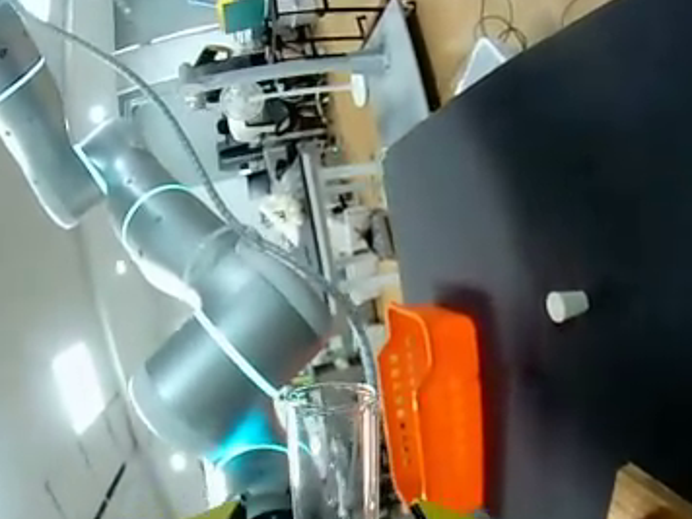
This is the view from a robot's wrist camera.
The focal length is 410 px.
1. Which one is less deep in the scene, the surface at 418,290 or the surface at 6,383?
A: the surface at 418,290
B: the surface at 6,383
A
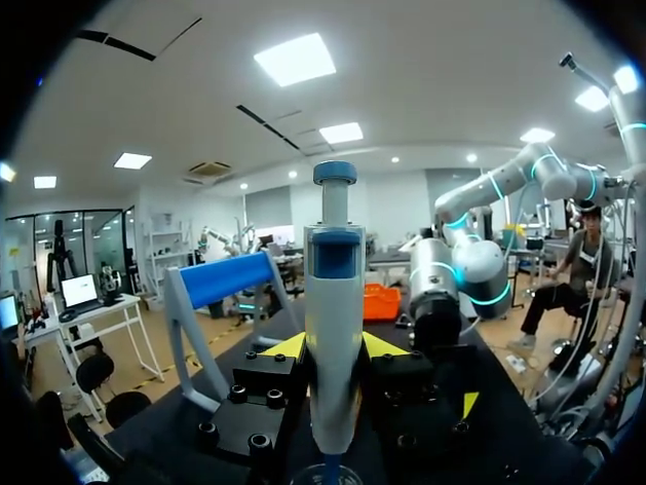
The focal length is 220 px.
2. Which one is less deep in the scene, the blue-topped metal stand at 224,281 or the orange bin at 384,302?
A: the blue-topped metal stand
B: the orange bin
A
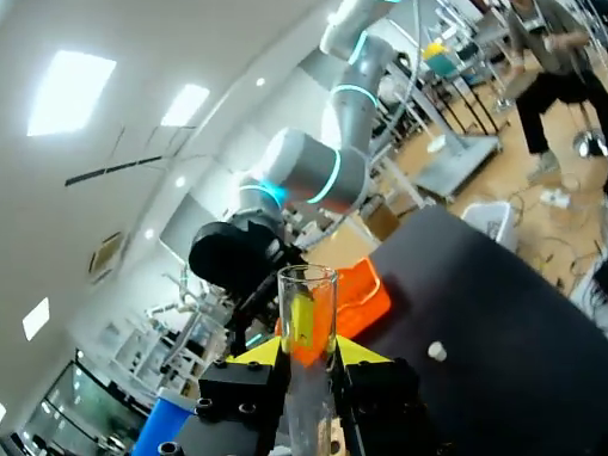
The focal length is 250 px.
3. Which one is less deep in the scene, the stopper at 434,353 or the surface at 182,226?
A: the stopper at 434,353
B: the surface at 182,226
A
